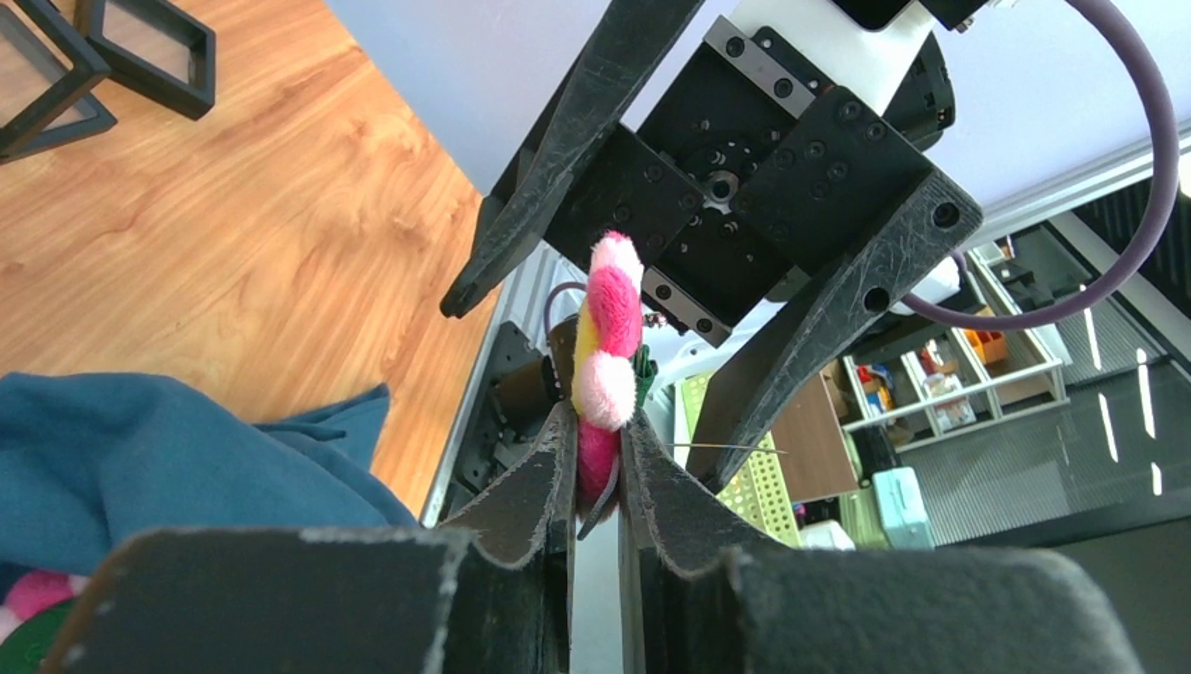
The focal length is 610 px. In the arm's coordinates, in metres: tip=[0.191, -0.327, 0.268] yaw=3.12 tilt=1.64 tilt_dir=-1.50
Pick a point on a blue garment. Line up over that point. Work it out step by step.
Blue garment: pixel (129, 459)
Going straight down, the gripper lands at: (102, 636)
Gap right in the image: about -0.049 m, ignoring height (the point only appears right of the landing spot because of the viewpoint)
Gap up in the image: about 0.024 m
Image right, in the arm's axes = (cos(yaw), sin(yaw)) = (cos(3.12), sin(3.12)) = (-1.000, 0.022)
Image up, in the arm's axes = (-sin(yaw), cos(yaw)) = (-0.022, -1.000)
Move = gap right * image right + gap up * image up = -0.049 * (-1.000, 0.022) + 0.024 * (-0.022, -1.000) = (0.048, -0.025) m
New position = tip + move = (0.191, -0.327) + (0.048, -0.025) = (0.239, -0.352) m
Distance to move = sqrt(0.048^2 + (-0.025)^2) = 0.054 m
Lined up already (within 0.02 m)? 0.054 >= 0.02, so no
